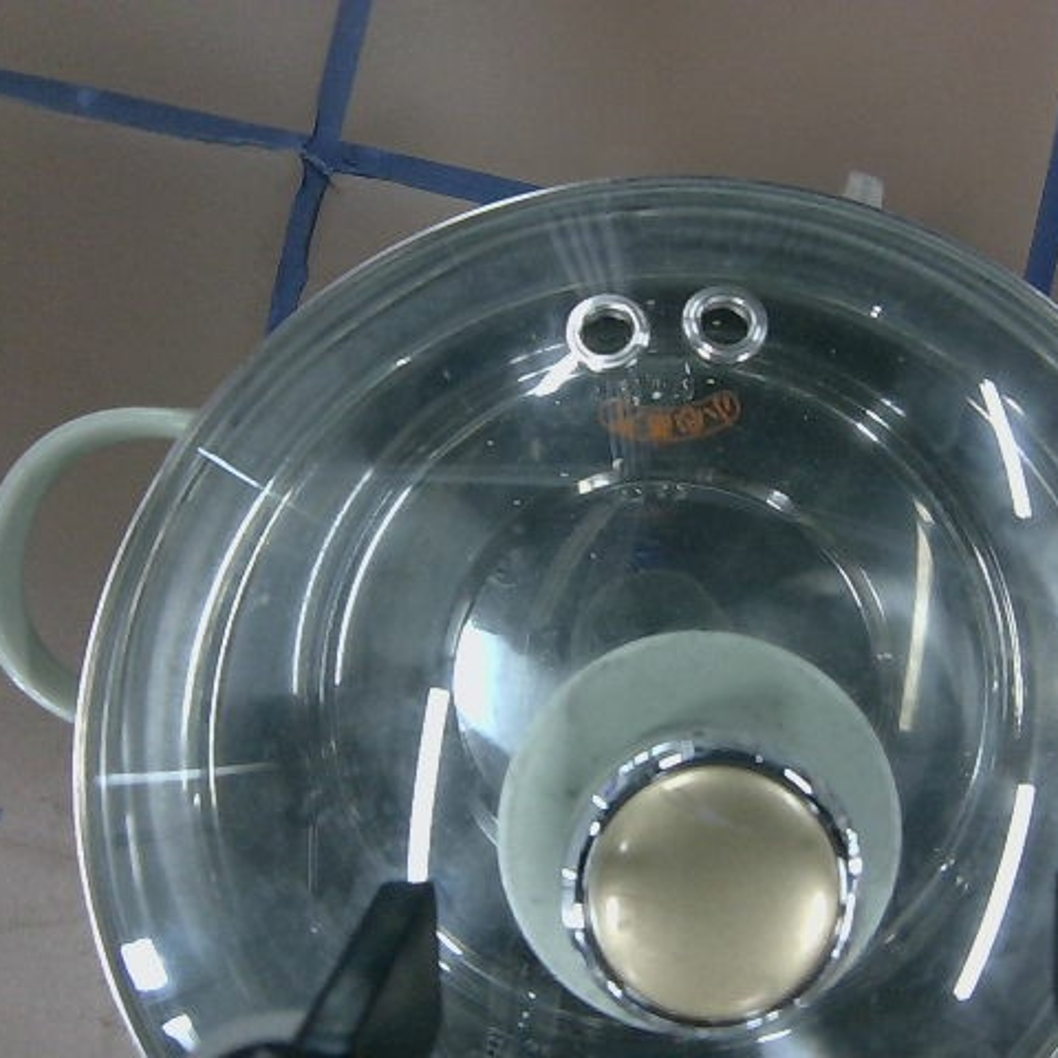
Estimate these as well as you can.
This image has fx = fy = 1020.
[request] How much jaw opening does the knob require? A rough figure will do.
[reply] 4 cm
